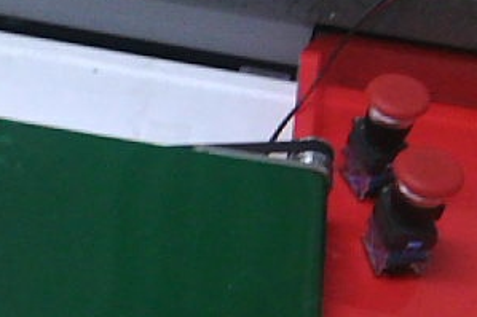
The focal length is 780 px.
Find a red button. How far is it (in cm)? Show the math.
Location: (399, 96)
Edges: (370, 82), (424, 109)
Span in the image = √((424 - 370)² + (109 - 82)²) = 60 px
Physical span ≈ 3.6 cm
Distance from the camera = focal length · physical span / span in the image = 780 · 3.6 / 60 = 46.8 cm
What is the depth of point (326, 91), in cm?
58.7
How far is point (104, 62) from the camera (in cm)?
59.5
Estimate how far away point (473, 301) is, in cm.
47.0
